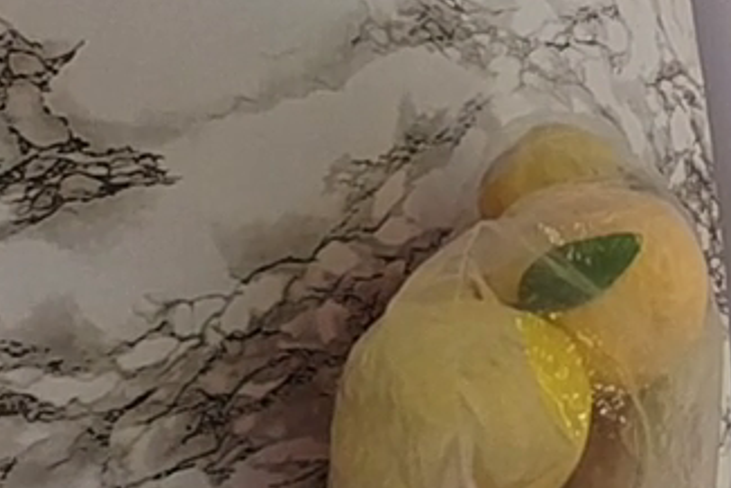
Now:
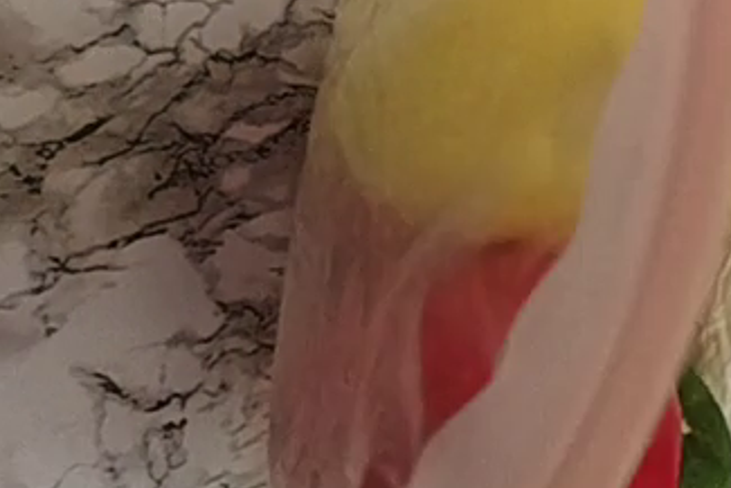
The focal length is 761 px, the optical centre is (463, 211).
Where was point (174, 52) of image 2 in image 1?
[199, 338]
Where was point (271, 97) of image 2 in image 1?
[271, 361]
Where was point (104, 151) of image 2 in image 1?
[151, 414]
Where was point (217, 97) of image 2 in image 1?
[231, 367]
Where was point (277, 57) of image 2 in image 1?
[277, 330]
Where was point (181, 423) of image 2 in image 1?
out of view
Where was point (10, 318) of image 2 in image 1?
out of view
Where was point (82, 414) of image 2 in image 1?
out of view
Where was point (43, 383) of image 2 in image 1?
out of view
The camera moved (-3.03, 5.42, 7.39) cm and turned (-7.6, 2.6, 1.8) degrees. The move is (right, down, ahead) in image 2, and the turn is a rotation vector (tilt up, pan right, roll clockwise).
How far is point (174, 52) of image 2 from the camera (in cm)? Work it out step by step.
Match in image 1: (199, 338)
Lens distortion: too large to triangulate
Depth by eye ≈ 18.1 cm
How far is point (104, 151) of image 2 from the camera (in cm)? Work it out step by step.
Match in image 1: (151, 414)
Lens distortion: too large to triangulate
Depth by eye ≈ 16.4 cm
